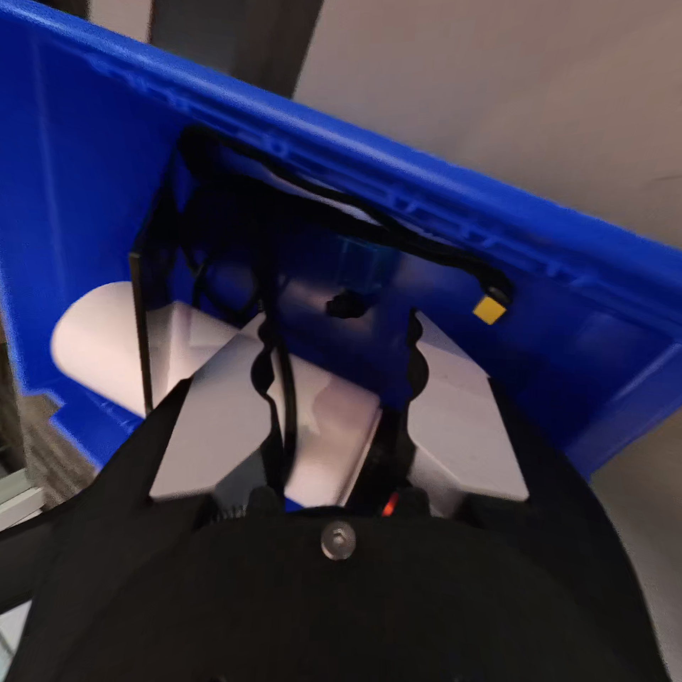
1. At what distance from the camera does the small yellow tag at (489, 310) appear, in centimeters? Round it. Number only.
14
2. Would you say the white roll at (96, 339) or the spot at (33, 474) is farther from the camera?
spot at (33, 474)
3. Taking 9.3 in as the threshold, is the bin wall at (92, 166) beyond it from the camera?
No
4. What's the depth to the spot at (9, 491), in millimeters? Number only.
3273
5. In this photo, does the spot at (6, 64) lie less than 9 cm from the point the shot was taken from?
No
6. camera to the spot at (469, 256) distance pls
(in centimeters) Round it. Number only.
14
